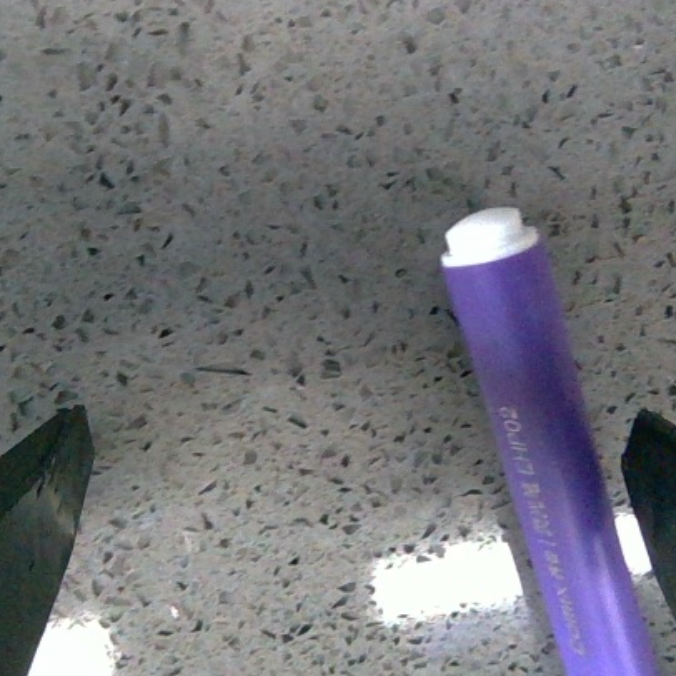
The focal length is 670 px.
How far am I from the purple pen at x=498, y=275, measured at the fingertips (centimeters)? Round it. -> 3 cm
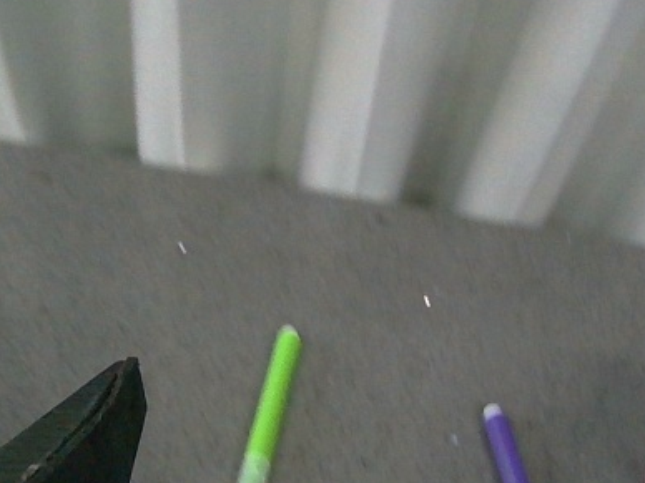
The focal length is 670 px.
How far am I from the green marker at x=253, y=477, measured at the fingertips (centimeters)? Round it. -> 30 cm
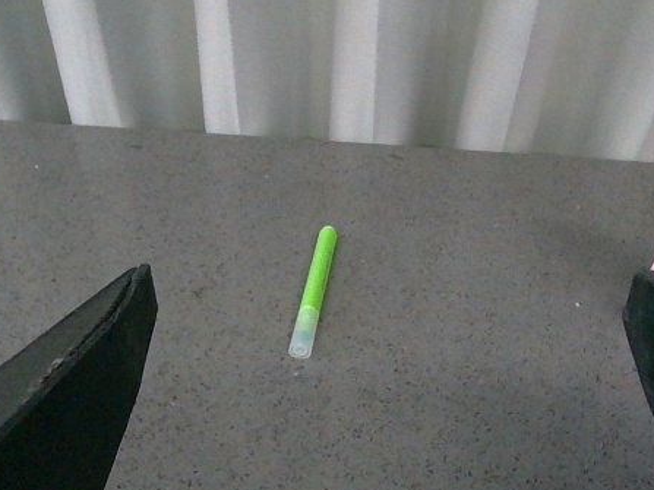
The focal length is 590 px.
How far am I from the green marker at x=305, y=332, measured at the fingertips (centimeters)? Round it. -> 33 cm
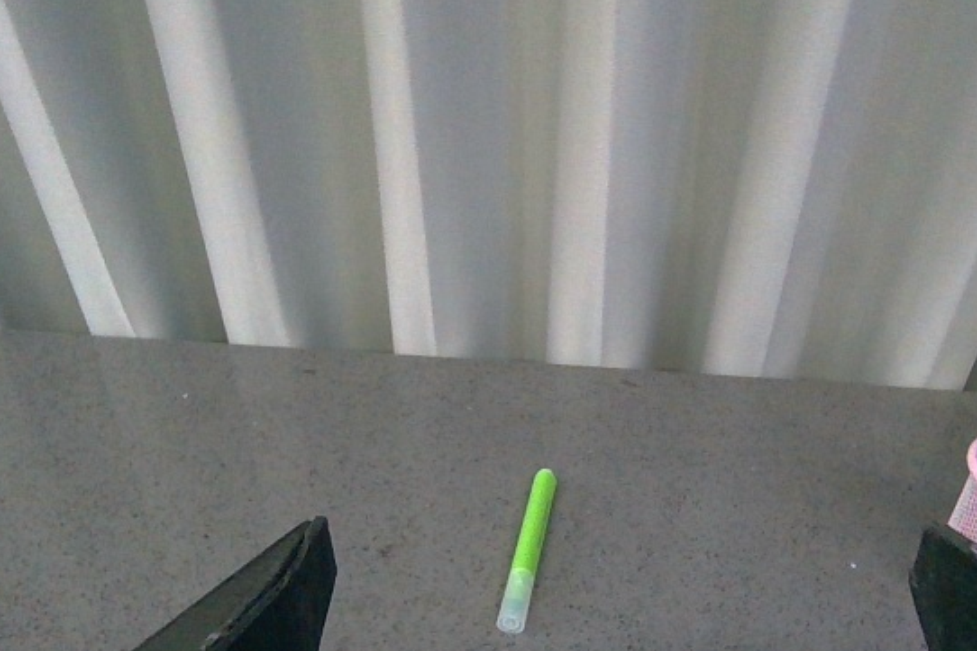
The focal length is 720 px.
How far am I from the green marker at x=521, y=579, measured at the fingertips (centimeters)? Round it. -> 33 cm
